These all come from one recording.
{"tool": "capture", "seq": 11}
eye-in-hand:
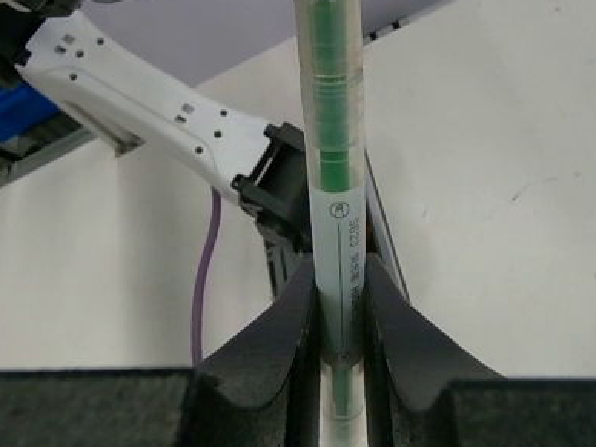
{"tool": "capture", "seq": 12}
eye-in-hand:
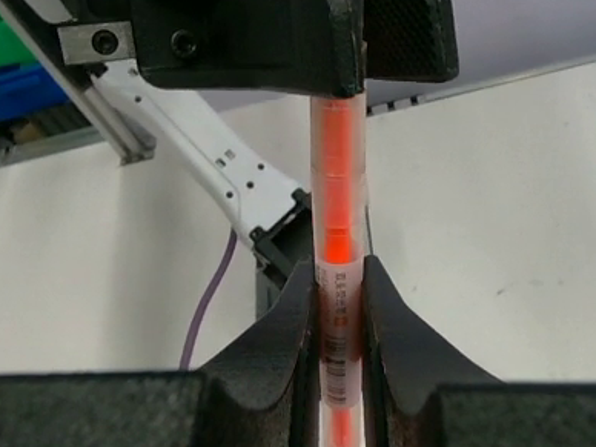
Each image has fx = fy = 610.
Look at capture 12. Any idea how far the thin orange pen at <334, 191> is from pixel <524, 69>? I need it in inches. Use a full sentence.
The distance of the thin orange pen at <334, 191> from pixel <524, 69> is about 28.1 inches.
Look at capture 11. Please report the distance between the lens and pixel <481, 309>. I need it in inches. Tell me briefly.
The camera is separated from pixel <481, 309> by 18.9 inches.
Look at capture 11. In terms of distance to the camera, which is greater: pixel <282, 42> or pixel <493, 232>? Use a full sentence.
Comparing pixel <493, 232> and pixel <282, 42>, the more distant object is pixel <282, 42>.
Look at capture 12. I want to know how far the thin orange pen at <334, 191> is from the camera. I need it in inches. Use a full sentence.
The image puts the thin orange pen at <334, 191> at a depth of 4.5 inches.
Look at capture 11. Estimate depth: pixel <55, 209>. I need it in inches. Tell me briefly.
Pixel <55, 209> is at a depth of 31.4 inches.
